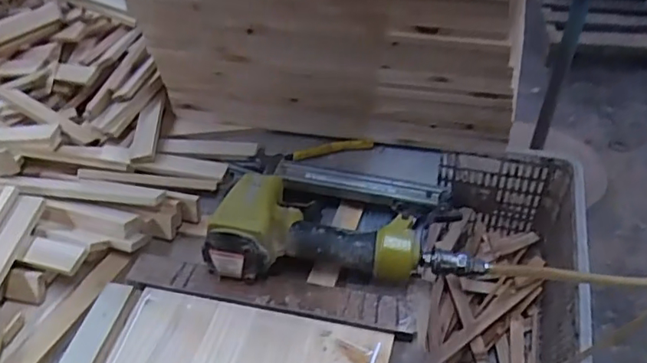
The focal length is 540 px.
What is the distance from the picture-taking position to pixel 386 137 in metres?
0.652

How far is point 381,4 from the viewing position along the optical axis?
1.776 feet

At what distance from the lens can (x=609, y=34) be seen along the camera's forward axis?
1.993 metres

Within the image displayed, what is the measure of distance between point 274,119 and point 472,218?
31.14 inches

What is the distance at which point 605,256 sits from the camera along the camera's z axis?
1394 mm

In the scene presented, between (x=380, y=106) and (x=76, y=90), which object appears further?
(x=76, y=90)

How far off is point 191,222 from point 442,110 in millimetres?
302

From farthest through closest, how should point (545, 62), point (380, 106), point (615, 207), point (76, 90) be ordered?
point (545, 62) → point (615, 207) → point (76, 90) → point (380, 106)

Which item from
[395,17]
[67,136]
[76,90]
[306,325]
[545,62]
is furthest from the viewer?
[545,62]

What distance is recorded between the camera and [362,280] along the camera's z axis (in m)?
0.523

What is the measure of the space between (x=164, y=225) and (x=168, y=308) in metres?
0.100

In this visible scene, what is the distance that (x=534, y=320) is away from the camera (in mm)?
1192

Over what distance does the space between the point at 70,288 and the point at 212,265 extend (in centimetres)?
14.6

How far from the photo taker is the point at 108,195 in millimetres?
575

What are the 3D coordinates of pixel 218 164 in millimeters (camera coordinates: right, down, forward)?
(-128, -21, 655)

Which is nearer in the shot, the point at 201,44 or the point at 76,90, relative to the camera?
the point at 201,44

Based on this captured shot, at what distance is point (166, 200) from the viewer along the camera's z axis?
0.567m

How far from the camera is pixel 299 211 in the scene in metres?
0.538

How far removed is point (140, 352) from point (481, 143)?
1.384 feet

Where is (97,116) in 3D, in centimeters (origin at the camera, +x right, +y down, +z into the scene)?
(-30.0, -8.7, 72.0)

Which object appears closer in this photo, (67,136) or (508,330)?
(67,136)

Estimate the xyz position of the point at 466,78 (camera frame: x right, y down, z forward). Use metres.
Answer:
(0.149, -0.108, 0.565)

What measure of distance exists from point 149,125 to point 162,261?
0.228 metres
